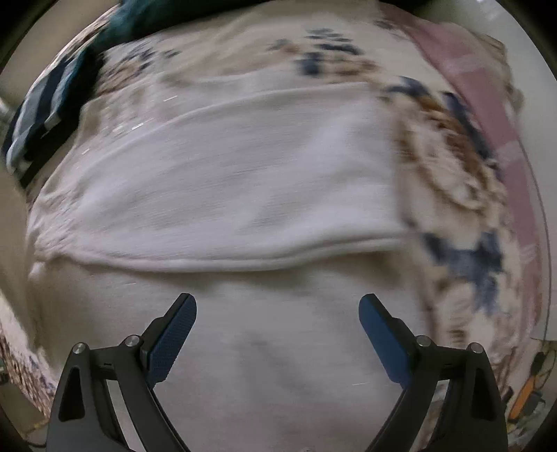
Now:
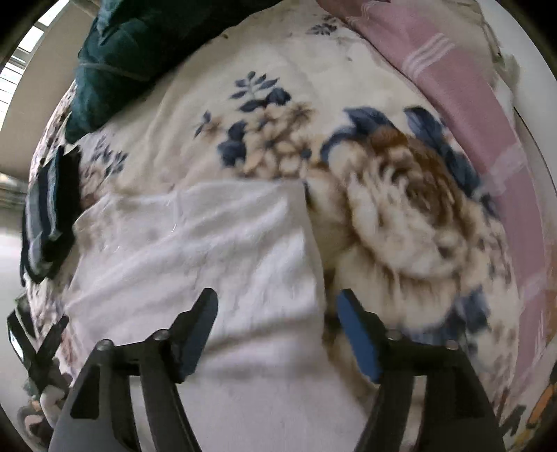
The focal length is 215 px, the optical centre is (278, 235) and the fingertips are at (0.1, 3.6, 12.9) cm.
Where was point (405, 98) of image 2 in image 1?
[441, 85]
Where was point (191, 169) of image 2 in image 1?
[263, 68]
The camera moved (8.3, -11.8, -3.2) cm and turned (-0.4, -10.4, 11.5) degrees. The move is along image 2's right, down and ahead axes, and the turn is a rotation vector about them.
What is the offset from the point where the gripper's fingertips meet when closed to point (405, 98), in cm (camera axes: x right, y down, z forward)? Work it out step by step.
Same point in image 1: (441, 85)
Lens distortion: too large to triangulate
Depth ≈ 18.1 cm
Right of the camera ≈ 14.8 cm
Down from the camera ≈ -16.0 cm
From the fingertips = (right, down, depth) − fingertips = (14.8, -16.0, 18.1) − (0.1, 3.6, 12.9) = (14.7, -19.6, 5.2) cm
Would closing now pinch that exact spot? no
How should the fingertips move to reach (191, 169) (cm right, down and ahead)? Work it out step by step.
Same point in image 1: (263, 68)
Lens distortion: too large to triangulate
Depth ≈ 23.6 cm
Right of the camera ≈ -10.5 cm
Down from the camera ≈ -7.9 cm
From the fingertips = (right, down, depth) − fingertips = (-10.5, -7.9, 23.6) − (0.1, 3.6, 12.9) = (-10.6, -11.5, 10.7) cm
Would closing now pinch that exact spot? no
